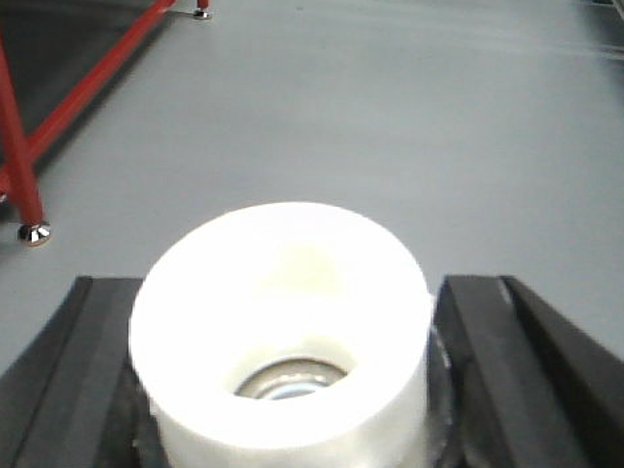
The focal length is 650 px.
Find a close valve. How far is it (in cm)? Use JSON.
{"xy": [280, 338], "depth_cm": 11.8}
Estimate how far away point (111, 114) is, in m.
2.091
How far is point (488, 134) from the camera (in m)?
2.067
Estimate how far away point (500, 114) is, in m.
2.157
